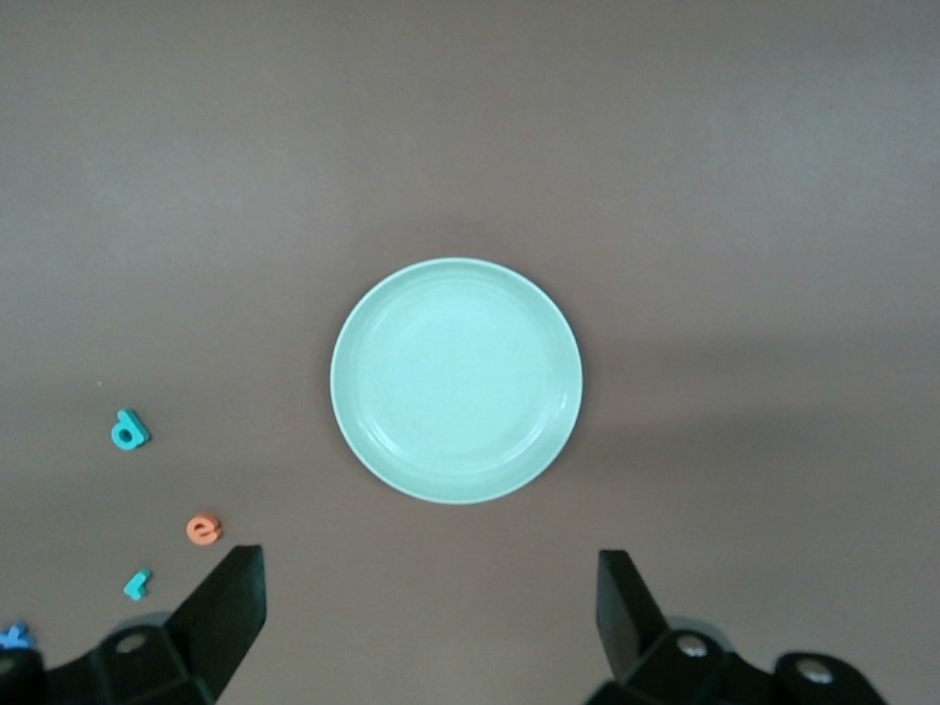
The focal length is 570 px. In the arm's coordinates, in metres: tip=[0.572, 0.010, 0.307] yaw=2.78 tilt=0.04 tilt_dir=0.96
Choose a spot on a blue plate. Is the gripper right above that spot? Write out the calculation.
Blue plate: pixel (456, 375)
Where the gripper would land: (460, 370)
Gap right in the picture ≈ -0.004 m
Gap up in the picture ≈ -0.004 m
Picture right, in the arm's axes = (cos(yaw), sin(yaw)) = (cos(2.78), sin(2.78)) = (-0.935, 0.354)
Picture up, in the arm's axes = (-sin(yaw), cos(yaw)) = (-0.354, -0.935)
Move = gap right × picture right + gap up × picture up = -0.004 × (-0.935, 0.354) + (-0.004) × (-0.354, -0.935) = (0.005, 0.002) m
New position = tip + move = (0.572, 0.010) + (0.005, 0.002) = (0.577, 0.012) m
Length of the move = √(0.005² + 0.002²) = 0.005 m
Lined up (within 0.02 m)? 0.005 < 0.02, so yes
